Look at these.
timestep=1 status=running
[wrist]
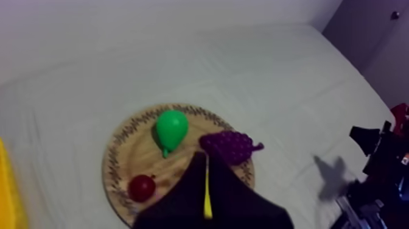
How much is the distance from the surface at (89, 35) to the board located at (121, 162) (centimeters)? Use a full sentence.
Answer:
The board located at (121, 162) lies at a distance from the surface at (89, 35) of about 35 cm.
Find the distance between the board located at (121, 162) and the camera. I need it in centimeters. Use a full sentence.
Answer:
The scene depth at the board located at (121, 162) is 47 cm.
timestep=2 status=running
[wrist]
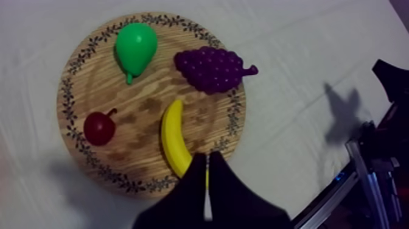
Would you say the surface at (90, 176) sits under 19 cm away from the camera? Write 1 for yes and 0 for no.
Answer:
0
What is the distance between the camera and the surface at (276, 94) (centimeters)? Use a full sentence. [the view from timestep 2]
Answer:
The depth of the surface at (276, 94) is 45 cm.
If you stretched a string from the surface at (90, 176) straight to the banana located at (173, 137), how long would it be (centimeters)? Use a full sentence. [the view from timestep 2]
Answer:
Measured in 3D, the distance from the surface at (90, 176) to the banana located at (173, 137) is 15 cm.
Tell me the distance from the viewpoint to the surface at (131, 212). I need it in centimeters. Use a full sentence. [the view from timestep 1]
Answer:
Looking through the camera, the surface at (131, 212) is about 41 cm away.
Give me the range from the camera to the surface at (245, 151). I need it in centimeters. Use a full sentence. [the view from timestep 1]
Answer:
The surface at (245, 151) is at a depth of 50 cm.
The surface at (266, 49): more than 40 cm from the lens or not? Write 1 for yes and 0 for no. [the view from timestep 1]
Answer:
1
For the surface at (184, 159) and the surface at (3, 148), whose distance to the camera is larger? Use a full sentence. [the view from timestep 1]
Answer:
Looking at the surface at (184, 159) and the surface at (3, 148), the one further back is the surface at (184, 159).
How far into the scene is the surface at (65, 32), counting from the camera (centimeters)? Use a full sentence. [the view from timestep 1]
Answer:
The surface at (65, 32) lies at roughly 50 cm from the camera.
